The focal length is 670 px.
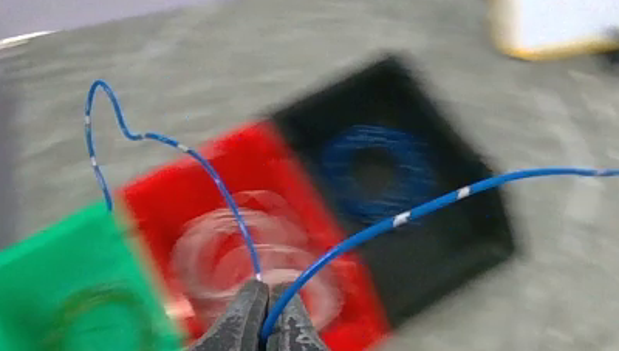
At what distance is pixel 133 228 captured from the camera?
1.529ft

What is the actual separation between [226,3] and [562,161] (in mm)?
344

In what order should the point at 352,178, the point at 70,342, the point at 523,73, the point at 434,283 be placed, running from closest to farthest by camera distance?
the point at 434,283 < the point at 70,342 < the point at 352,178 < the point at 523,73

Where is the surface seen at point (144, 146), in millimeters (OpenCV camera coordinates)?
(-145, -25, 587)

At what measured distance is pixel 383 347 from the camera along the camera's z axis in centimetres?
49.3

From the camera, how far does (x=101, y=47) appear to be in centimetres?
64.2

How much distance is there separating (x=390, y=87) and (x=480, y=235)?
0.444ft

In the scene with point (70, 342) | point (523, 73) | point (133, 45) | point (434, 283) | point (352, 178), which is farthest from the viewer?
point (133, 45)

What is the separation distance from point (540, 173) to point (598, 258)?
0.264ft

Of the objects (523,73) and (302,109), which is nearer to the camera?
(302,109)

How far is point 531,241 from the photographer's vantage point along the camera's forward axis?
526 mm

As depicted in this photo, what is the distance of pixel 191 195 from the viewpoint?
1.670ft

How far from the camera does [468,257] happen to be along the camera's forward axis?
47.8 centimetres

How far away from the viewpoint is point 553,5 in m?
0.57

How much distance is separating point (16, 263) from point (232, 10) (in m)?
0.32

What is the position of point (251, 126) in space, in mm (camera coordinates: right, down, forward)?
(-43, -36, 497)

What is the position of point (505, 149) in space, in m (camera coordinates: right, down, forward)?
(0.164, -0.021, 0.566)

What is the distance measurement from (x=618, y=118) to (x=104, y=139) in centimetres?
44.5

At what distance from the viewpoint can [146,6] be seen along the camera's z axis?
2.155 feet

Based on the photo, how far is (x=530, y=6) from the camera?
1.853 feet

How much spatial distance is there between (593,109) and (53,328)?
1.580ft

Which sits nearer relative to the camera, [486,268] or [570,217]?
[486,268]

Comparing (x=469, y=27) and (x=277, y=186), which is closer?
(x=277, y=186)
